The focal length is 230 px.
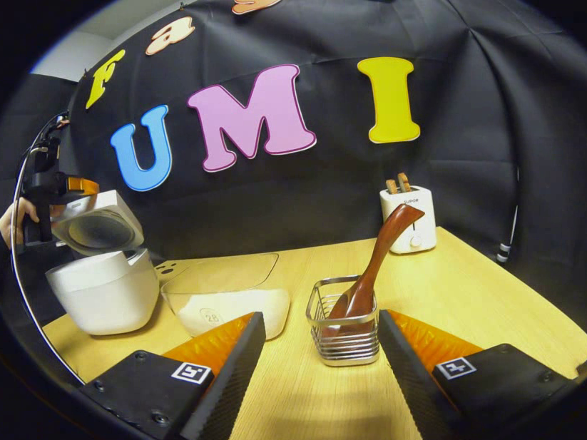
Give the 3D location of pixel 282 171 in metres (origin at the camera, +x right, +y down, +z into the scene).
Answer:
(-0.035, -0.160, 0.664)

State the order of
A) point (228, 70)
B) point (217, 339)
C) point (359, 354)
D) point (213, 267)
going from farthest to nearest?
point (213, 267) > point (228, 70) > point (359, 354) > point (217, 339)

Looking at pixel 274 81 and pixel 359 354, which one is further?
pixel 274 81

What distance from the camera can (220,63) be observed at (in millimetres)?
531

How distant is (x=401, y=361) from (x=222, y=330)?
10.0 cm

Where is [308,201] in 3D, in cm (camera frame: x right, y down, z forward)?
(4.5, -6.3, 69.7)

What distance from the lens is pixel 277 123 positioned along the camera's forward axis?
60.0 centimetres

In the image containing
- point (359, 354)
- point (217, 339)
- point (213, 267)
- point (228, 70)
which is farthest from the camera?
point (213, 267)

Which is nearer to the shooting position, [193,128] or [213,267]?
[193,128]

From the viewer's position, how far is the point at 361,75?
1.677ft

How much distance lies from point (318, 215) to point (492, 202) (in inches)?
22.41

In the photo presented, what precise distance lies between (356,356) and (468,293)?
23.6 centimetres

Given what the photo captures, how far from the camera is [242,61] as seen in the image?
1.732 ft

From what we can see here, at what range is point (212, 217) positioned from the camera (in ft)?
2.493

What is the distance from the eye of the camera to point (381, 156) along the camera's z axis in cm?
60.9

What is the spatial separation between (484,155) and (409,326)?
695mm

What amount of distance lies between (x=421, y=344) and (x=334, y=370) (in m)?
0.196

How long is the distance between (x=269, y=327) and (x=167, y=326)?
0.853 ft

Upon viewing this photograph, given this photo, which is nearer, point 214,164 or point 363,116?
point 363,116

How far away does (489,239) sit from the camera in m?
0.551

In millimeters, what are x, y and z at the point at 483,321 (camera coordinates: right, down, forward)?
(261, 165, 209)

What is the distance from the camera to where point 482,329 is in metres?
0.196

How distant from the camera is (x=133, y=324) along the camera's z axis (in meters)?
0.346
